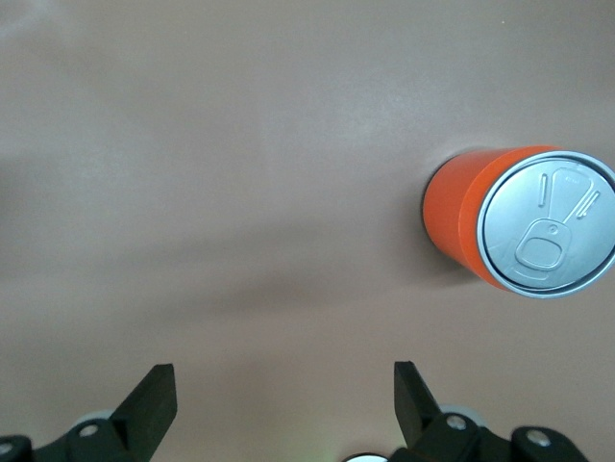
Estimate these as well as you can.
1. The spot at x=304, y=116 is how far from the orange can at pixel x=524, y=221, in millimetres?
350 millimeters
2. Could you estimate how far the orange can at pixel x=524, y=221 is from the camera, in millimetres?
413 millimeters
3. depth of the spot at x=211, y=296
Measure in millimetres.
658 millimeters
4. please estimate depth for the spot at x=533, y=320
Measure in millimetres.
643 millimeters
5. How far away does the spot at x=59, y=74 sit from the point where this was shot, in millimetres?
591 millimeters
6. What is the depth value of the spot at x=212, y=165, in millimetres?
611 millimeters
